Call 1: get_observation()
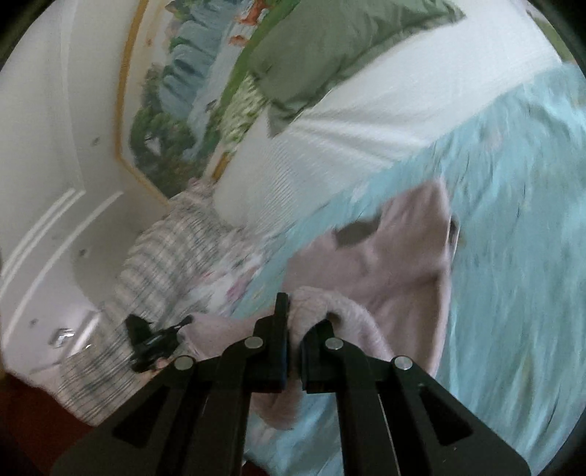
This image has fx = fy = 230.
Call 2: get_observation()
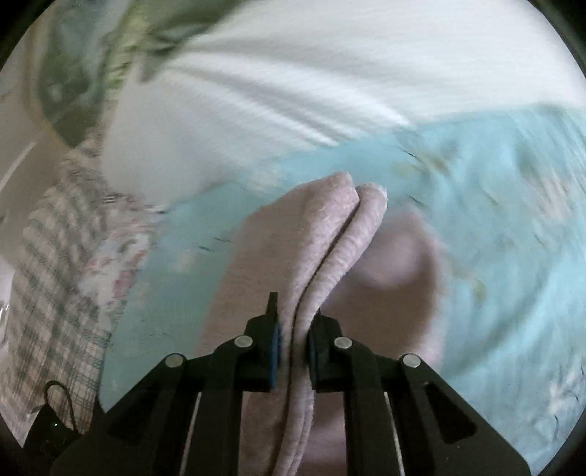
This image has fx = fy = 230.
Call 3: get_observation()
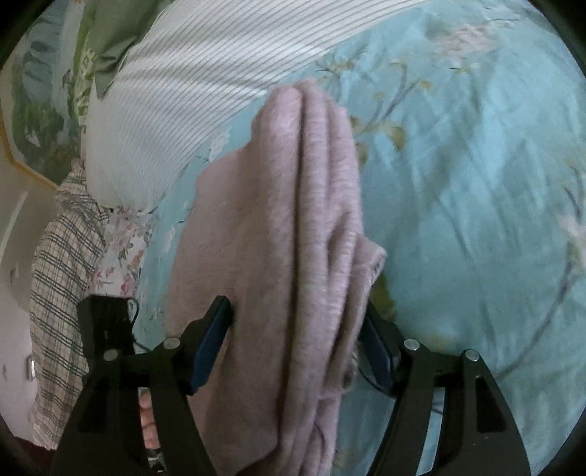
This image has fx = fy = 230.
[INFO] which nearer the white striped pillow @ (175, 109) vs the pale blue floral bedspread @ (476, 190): The pale blue floral bedspread
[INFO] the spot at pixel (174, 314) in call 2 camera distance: 13.6 inches
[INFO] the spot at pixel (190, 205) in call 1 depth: 40.3 inches
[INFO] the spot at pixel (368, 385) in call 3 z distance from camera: 3.6 inches
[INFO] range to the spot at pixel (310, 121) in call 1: 20.8 inches
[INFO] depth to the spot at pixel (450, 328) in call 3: 2.9 inches
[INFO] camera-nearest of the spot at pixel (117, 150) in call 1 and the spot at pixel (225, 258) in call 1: The spot at pixel (225, 258) in call 1
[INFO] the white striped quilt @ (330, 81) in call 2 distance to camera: 9.1 inches
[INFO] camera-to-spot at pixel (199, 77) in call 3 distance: 10.6 inches
